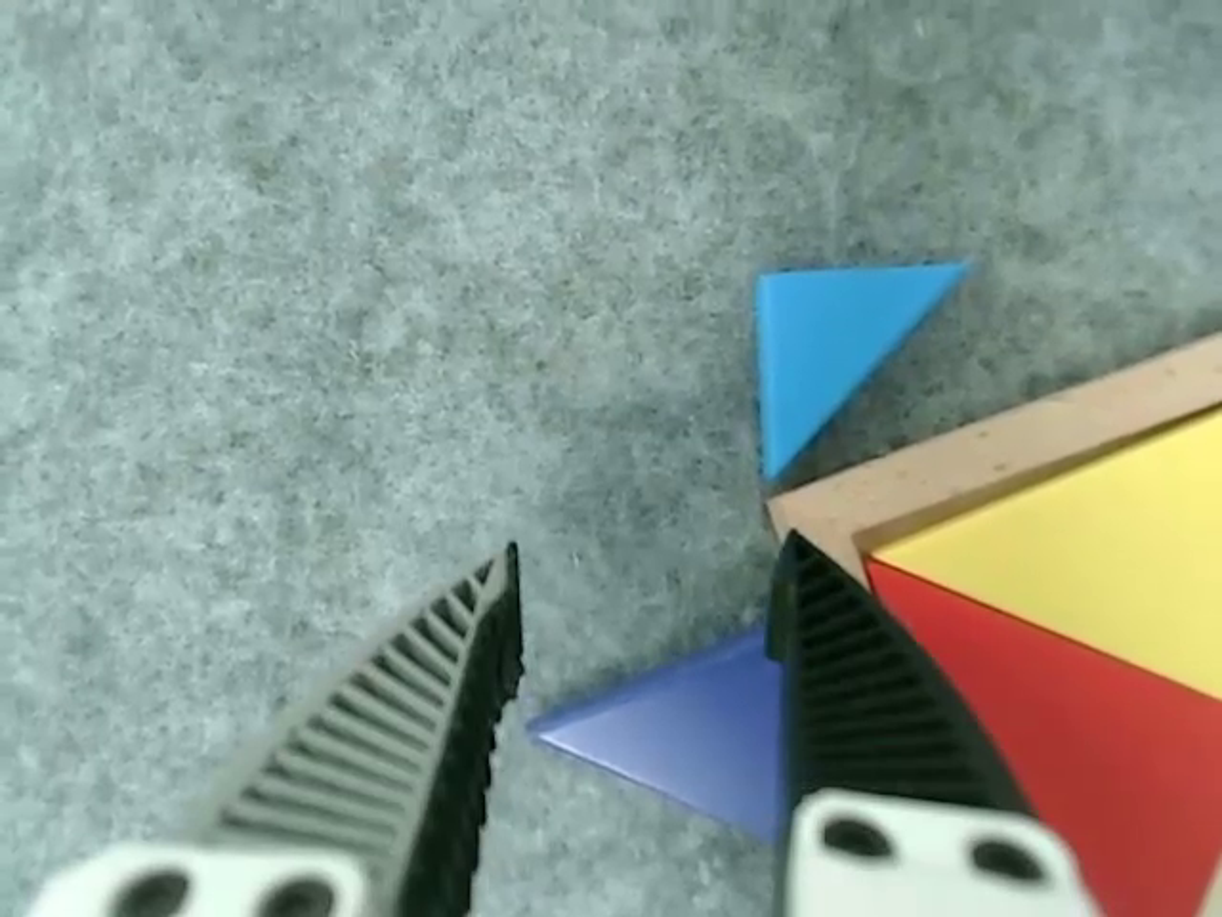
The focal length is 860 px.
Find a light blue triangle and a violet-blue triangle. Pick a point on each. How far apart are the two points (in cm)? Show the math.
Light blue triangle: pixel (829, 339), depth ≈ 14.3 cm
Violet-blue triangle: pixel (684, 738), depth ≈ 14.5 cm
Gap in the image plane ≈ 7.1 cm
Depth gap = 14.5 − 14.3 = 0.2 cm
Straight-line distance = √(gap in the image plane² + depth gap²) = √(7.1² + 0.2²) = 7.1 cm
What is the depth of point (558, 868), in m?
0.156
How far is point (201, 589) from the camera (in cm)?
16.3
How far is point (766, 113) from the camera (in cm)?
15.8
